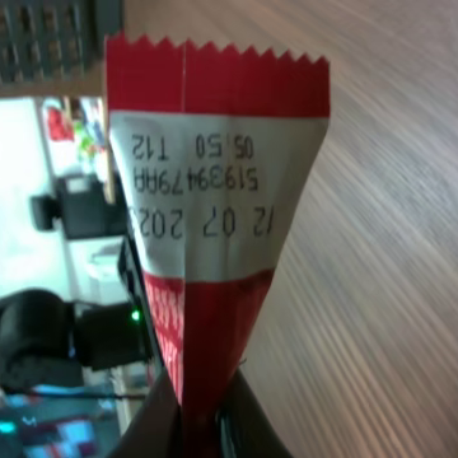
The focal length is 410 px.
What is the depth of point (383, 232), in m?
0.107
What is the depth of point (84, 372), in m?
0.355
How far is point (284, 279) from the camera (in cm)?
16.6
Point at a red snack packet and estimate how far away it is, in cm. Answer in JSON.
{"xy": [222, 110], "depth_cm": 6.2}
